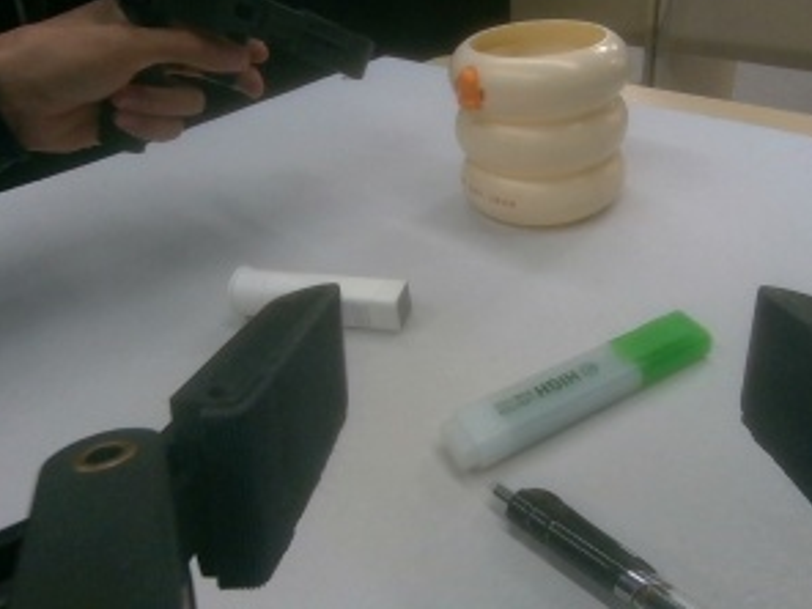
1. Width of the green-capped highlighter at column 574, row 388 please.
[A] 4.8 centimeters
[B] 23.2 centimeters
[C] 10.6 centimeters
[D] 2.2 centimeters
[D]
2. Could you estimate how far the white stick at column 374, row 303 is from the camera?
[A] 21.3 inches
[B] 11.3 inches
[B]
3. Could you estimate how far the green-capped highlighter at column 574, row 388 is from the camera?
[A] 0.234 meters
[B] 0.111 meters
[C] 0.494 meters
[A]
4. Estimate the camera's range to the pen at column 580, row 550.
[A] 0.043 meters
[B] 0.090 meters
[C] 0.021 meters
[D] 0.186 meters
[D]
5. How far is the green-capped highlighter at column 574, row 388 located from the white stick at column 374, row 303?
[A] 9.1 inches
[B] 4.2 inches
[B]
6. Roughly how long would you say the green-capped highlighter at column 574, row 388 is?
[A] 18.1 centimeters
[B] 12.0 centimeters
[B]
